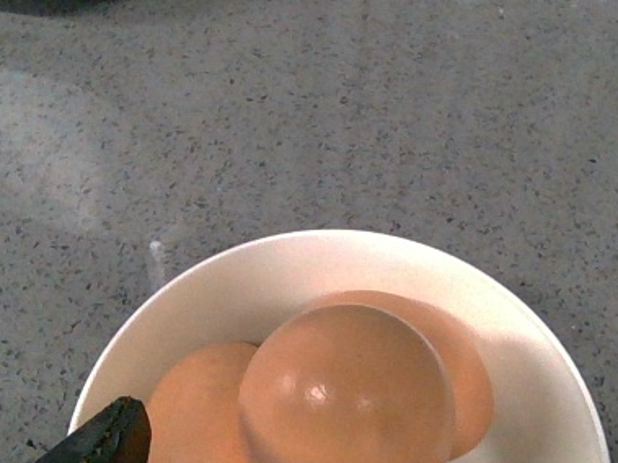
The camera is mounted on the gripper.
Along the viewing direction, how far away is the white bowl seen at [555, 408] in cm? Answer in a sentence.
In camera coordinates, the white bowl seen at [555, 408] has a depth of 15.1 cm.
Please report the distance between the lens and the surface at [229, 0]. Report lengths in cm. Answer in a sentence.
The distance between the camera and the surface at [229, 0] comes out to 34.6 cm.
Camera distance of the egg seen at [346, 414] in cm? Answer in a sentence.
Measured from the camera, the egg seen at [346, 414] is 10.8 cm away.
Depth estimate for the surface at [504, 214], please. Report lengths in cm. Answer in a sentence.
In this image, the depth of the surface at [504, 214] is roughly 24.8 cm.
